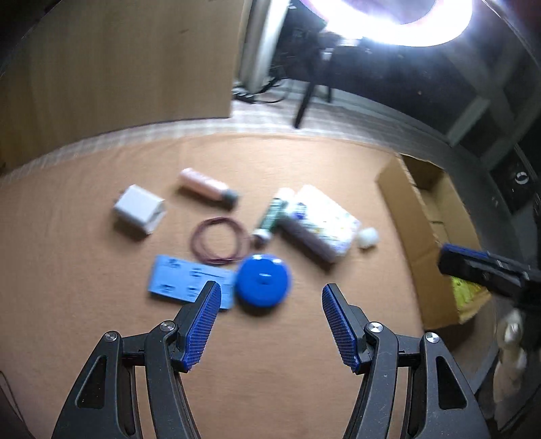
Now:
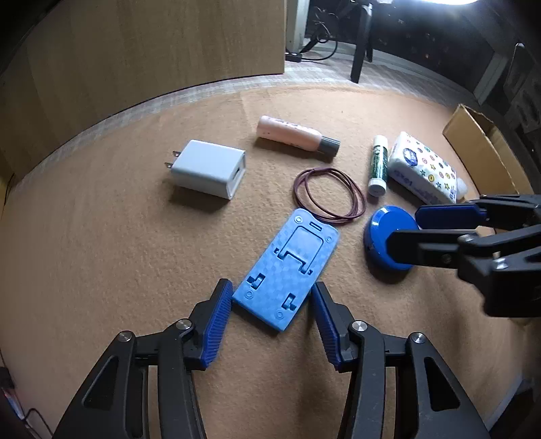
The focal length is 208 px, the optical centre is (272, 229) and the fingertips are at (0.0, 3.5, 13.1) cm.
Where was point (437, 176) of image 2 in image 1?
[325, 229]
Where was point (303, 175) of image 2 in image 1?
[202, 221]
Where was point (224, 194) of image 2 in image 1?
[144, 230]
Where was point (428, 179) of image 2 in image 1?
[313, 231]
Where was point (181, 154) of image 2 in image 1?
[123, 196]
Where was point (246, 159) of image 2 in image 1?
[167, 204]
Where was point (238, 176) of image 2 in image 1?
[158, 217]
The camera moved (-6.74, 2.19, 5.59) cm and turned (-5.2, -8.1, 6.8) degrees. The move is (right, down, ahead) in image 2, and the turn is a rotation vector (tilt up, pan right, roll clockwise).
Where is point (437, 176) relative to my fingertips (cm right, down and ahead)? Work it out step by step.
In image 1: (325, 229)
Lens distortion: too large to triangulate
Depth ≈ 13.9 cm
Right of the camera ≈ 14.9 cm
Down from the camera ≈ -4.8 cm
From the fingertips = (right, down, depth) − fingertips = (14.9, -4.8, 13.9) − (0.0, 3.5, 13.1) = (14.9, -8.3, 0.8) cm
Between the fingers? no
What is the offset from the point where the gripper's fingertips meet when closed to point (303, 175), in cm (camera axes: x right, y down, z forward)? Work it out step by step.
In image 1: (202, 221)
Lens distortion: small
Corrected for the turn = (202, 221) rotated by (5.2, 8.1, -6.8) degrees = (232, 209)
Parallax in x = 232 − 303 = -71 px
Pixels from centre = 232 − 272 = -40 px
Depth = (focal length × move right − pixels from centre × move ahead) ÷ parallax = (208 × (-6.74) − (-40) × 5.59) ÷ (-71) = (-1401.92 − (-223.6)) ÷ (-71) = -1178.32 ÷ (-71) = 16.6 cm
Right of the camera ≈ 2.6 cm
Down from the camera ≈ -4.5 cm
From the fingertips = (right, down, depth) − fingertips = (2.6, -4.5, 16.6) − (0.0, 3.5, 13.1) = (2.6, -8.0, 3.5) cm
Between the fingers? no
